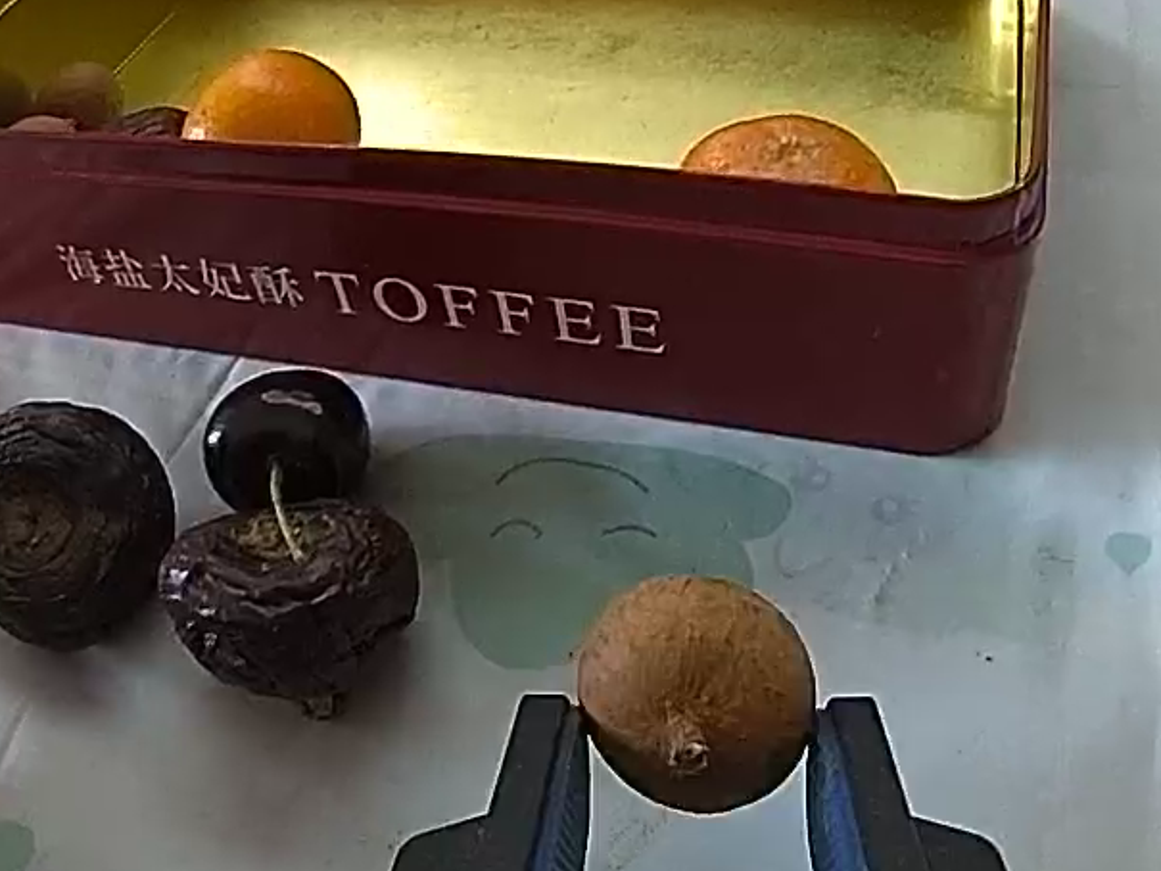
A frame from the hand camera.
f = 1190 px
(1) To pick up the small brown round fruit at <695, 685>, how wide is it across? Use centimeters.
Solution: about 2.4cm
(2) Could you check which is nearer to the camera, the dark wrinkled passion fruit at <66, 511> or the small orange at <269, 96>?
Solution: the dark wrinkled passion fruit
